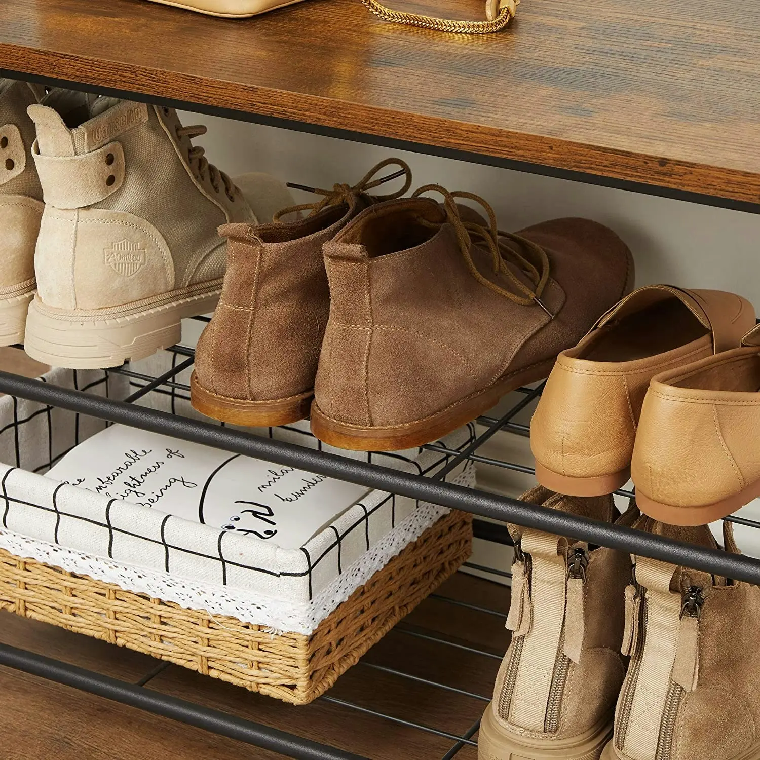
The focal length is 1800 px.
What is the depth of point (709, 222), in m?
1.20
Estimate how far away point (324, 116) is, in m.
0.90
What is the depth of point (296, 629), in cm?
111.0
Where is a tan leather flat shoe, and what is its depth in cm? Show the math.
Pixel: (621, 381)
Edge pixels: (536, 477), (707, 291)
Size in pixels = sqrt((707 - 536)**2 + (477 - 291)**2) = 253 px
Real size ~ 13.7 cm
Depth = focal length * real size / size in pixels = 1800 * 13.7 / 253 = 97.5 cm
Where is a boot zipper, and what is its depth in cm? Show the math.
Pixel: (562, 657)
Edge pixels: (549, 732), (580, 548)
Size in pixels = sqrt((580 - 549)**2 + (732 - 548)**2) = 187 px
Real size ~ 11.1 cm
Depth = focal length * real size / size in pixels = 1800 * 11.1 / 187 = 106.8 cm
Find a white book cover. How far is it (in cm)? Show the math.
Pixel: (206, 484)
Edge pixels: (63, 457), (341, 511)
Size in pixels = sqrt((341 - 63)**2 + (511 - 457)**2) = 283 px
Real size ~ 19.5 cm
Depth = focal length * real size / size in pixels = 1800 * 19.5 / 283 = 124.0 cm
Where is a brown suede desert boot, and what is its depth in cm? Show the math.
Pixel: (451, 315)
Edge pixels: (316, 384), (612, 233)
Size in pixels = sqrt((612 - 316)**2 + (384 - 233)**2) = 332 px
Real size ~ 19.3 cm
Depth = focal length * real size / size in pixels = 1800 * 19.3 / 332 = 104.6 cm
